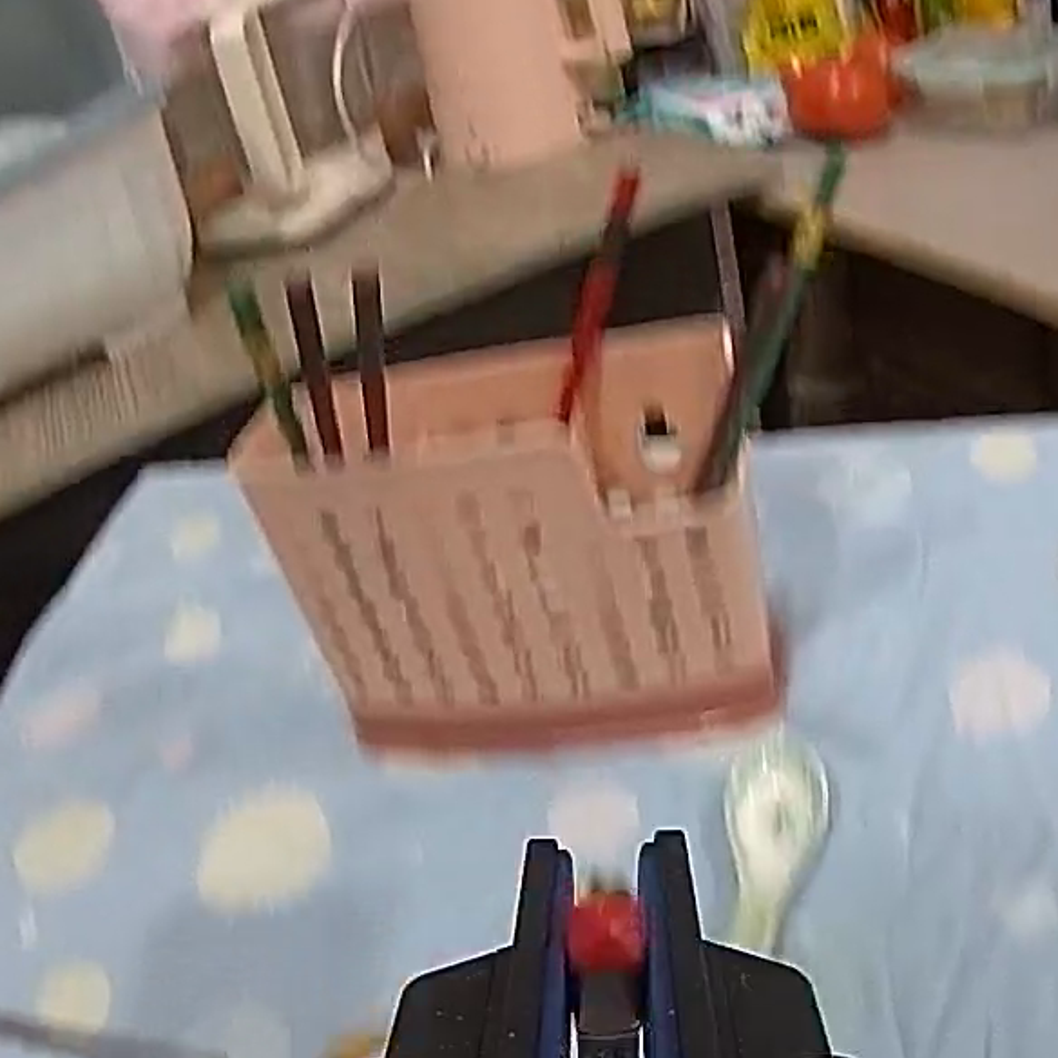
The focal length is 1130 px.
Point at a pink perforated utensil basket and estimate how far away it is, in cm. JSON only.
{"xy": [506, 580], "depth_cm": 40.8}
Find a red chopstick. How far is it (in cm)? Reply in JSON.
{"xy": [625, 187], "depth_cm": 38.2}
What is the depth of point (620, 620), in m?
0.42
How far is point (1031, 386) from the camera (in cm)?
85.3
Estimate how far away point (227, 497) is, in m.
0.65
